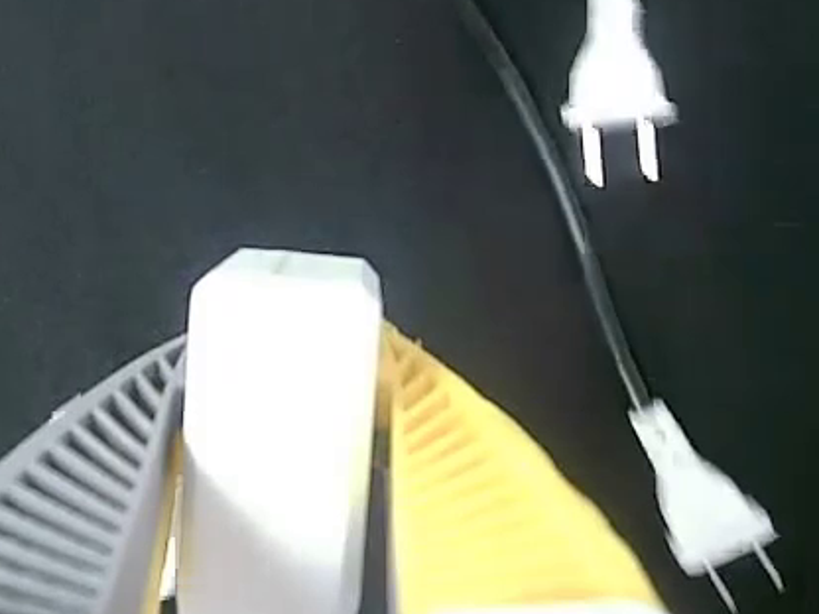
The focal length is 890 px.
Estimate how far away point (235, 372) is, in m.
0.10
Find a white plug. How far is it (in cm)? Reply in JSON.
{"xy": [613, 83], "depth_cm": 21.2}
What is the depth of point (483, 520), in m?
0.09
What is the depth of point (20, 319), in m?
0.24
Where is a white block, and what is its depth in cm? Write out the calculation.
Location: (282, 321)
Edges: (185, 469), (367, 479)
Apparent size = sqrt((367 - 185)^2 + (479 - 469)^2) = 182 px
Actual size ≈ 2.2 cm
Distance = focal length * actual size / apparent size = 890 * 2.2 / 182 = 10.8 cm
